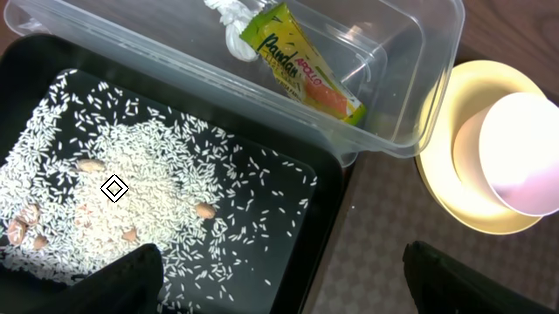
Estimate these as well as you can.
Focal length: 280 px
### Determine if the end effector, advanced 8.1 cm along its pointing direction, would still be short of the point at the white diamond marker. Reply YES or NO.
YES

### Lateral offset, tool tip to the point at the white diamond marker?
left: 14 cm

